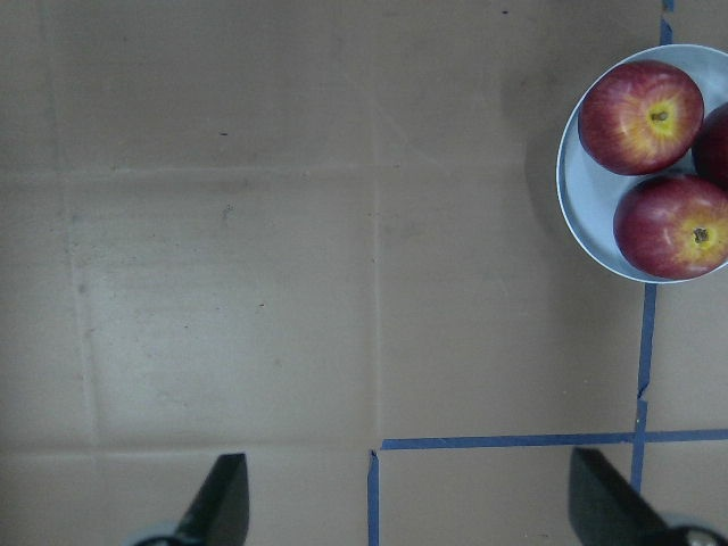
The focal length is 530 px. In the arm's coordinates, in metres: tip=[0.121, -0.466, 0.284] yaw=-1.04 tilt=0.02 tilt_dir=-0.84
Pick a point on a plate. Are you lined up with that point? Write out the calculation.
Plate: at (586, 192)
Going straight down, the gripper lands at: (377, 309)
Offset right in the image ≈ 0.167 m
Offset up in the image ≈ 0.093 m
Image right, in the arm's axes = (cos(yaw), sin(yaw)) = (cos(-1.04), sin(-1.04)) = (0.506, -0.862)
Image up, in the arm's axes = (-sin(yaw), cos(yaw)) = (0.862, 0.506)
Move = offset right · image right + offset up · image up = 0.167 · (0.506, -0.862) + 0.093 · (0.862, 0.506) = (0.165, -0.097) m
Goal = tip + move = (0.121, -0.466) + (0.165, -0.097) = (0.286, -0.563) m
Length of the move = √(0.165² + (-0.097)²) = 0.191 m
Lined up (within 0.02 m)? 0.191 ≥ 0.02, so no
